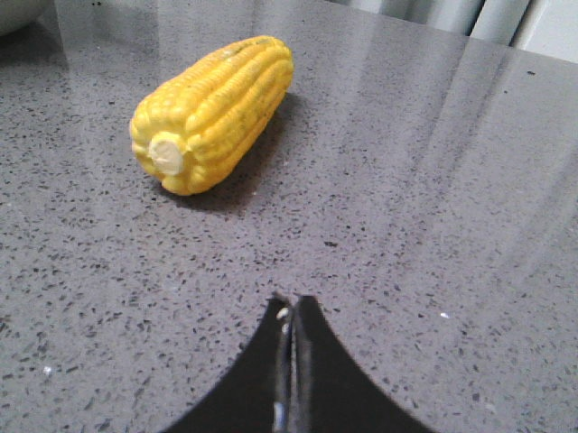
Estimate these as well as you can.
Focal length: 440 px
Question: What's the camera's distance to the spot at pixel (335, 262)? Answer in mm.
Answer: It's about 198 mm away.

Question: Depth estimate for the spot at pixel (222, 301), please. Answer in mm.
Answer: It's 169 mm away.

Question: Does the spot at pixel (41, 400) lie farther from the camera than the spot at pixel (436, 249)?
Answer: Nope.

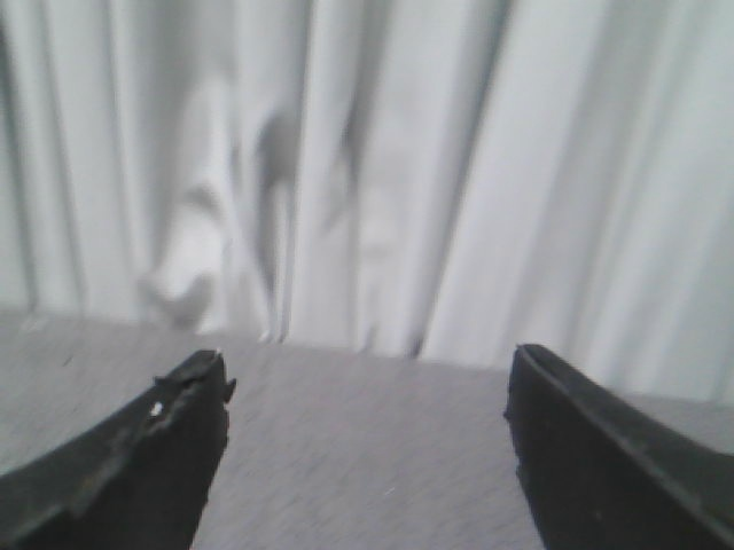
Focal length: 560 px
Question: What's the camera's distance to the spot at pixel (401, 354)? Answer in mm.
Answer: It's about 649 mm away.

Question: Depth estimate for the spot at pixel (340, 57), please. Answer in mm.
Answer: It's 525 mm away.

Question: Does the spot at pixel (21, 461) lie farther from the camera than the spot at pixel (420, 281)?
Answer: Nope.

